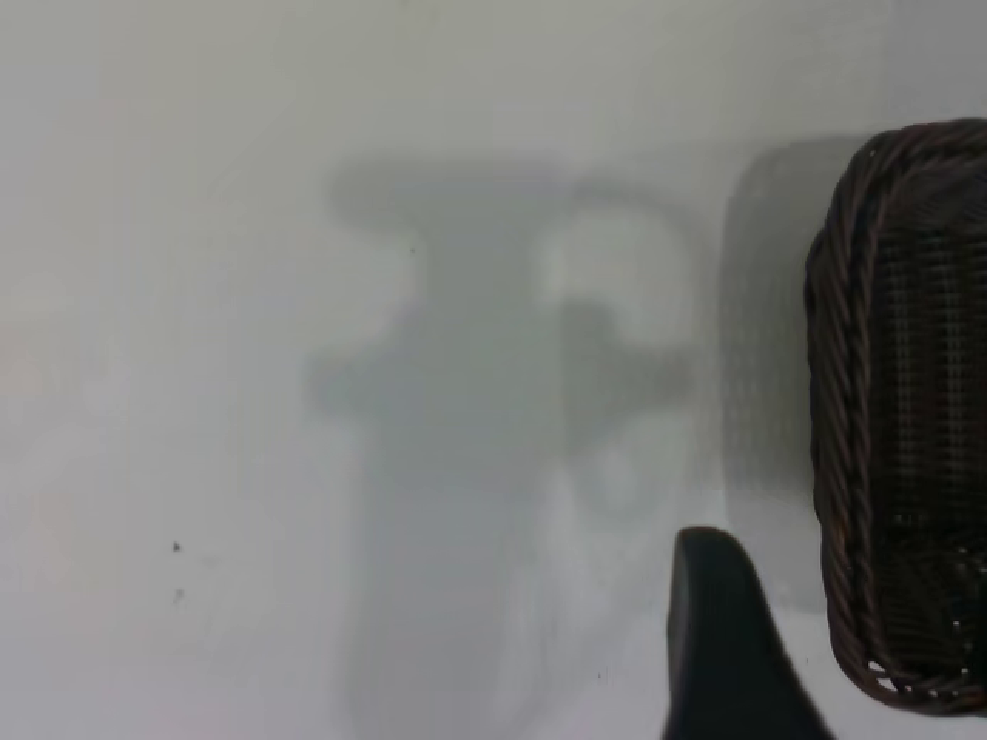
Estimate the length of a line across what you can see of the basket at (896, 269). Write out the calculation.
True span: about 19.3 cm
Opposite edges: (896, 131), (896, 705)
Span in pixels = 705 - 131 = 574 px
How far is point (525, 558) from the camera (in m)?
0.416
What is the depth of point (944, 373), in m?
0.400
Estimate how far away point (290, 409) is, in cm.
40.9
